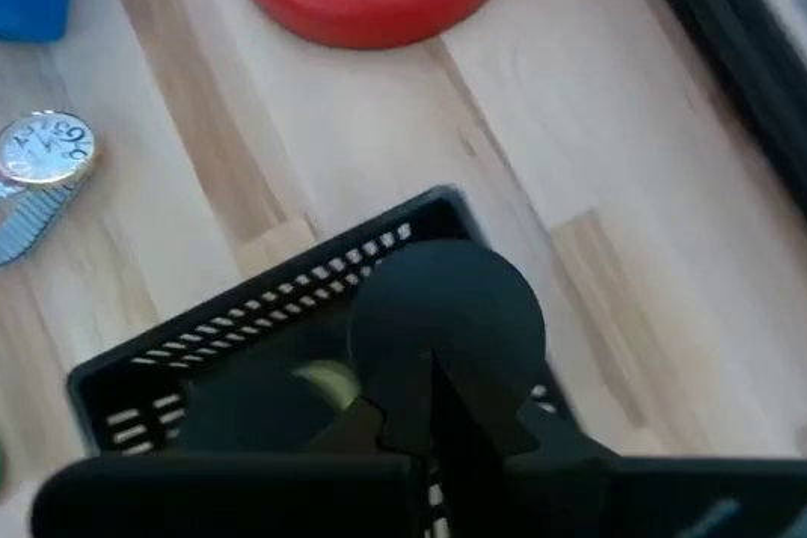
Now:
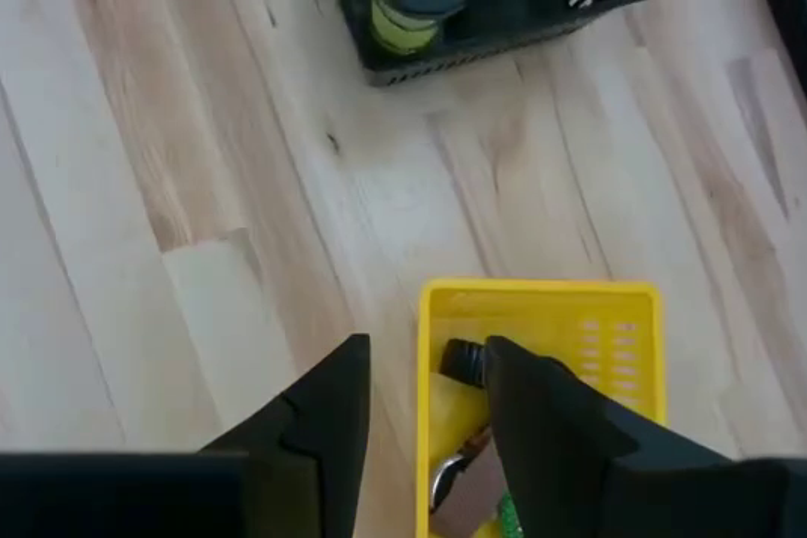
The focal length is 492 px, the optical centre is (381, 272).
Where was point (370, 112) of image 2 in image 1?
out of view
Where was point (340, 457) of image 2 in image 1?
on the gripper
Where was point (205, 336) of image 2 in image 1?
out of view
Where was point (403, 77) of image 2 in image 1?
out of view
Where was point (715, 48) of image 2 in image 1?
[771, 409]
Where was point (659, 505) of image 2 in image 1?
on the gripper
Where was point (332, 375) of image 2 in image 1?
on the gripper
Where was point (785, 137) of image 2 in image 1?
out of view
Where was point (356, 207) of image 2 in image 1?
out of view
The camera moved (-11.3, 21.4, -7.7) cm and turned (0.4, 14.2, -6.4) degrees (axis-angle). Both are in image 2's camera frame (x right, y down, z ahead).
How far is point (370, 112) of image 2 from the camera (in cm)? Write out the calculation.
In image 1: out of view, so can't triangulate
Estimated depth: about 26.8 cm
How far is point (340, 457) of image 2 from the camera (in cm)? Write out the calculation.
In image 1: it moves with the camera, so can't triangulate
Estimated depth: about 7.0 cm
